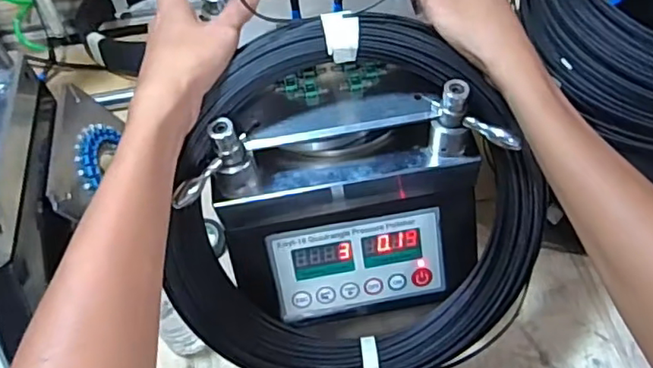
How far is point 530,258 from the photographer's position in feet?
1.56

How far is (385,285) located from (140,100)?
27.5 cm

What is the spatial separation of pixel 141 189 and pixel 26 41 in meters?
0.72

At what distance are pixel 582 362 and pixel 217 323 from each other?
385mm

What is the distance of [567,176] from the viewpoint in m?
0.37

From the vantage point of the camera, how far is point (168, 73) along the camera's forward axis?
387mm

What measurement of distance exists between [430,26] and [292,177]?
0.16 metres

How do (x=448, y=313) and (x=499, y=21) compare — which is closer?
(x=499, y=21)

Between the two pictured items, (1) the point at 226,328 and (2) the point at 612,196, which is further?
(1) the point at 226,328

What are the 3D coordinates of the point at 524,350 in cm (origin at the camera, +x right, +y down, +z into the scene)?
(21.2, 17.9, 61.3)

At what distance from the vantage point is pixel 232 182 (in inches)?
18.03

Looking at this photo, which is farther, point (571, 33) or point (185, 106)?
point (571, 33)

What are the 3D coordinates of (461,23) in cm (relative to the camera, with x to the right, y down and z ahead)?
(9.9, -11.7, 41.7)

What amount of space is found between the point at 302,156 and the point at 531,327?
328 millimetres

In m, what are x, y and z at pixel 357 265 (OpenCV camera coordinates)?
(0.028, 0.073, 0.518)

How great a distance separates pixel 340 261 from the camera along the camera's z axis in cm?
51.5

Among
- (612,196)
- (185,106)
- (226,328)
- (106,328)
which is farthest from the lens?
(226,328)

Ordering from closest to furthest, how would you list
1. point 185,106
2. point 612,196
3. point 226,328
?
point 612,196, point 185,106, point 226,328

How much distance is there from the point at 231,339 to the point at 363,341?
0.384 ft

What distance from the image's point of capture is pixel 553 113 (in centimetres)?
37.7

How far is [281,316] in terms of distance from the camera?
20.83 inches

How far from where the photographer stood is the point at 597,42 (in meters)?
0.48

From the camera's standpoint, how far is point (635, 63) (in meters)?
0.46
